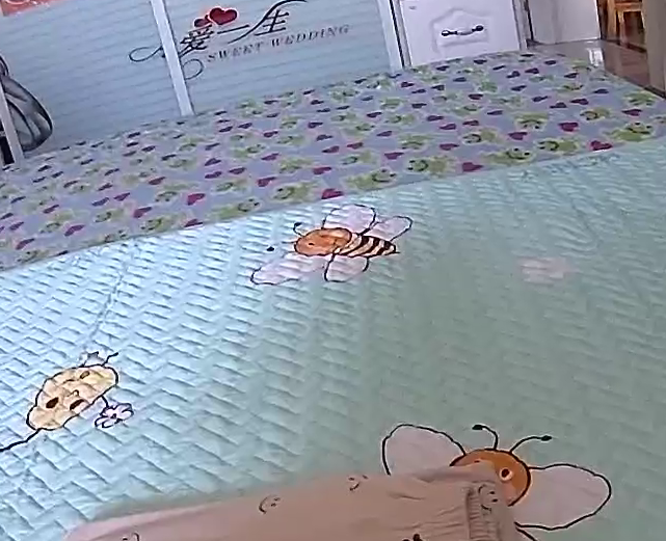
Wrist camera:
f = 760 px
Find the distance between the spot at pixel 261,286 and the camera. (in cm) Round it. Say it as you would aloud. seventy-four centimetres
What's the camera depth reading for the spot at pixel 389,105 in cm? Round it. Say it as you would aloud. one hundred thirty-six centimetres
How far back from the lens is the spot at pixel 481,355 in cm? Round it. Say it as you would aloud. fifty-five centimetres
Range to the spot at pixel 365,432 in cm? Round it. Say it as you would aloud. forty-nine centimetres
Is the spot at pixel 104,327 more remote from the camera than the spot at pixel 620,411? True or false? true
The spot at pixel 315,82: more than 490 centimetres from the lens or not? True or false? false
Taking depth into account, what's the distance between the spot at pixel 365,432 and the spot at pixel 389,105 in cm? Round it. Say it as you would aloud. ninety-five centimetres
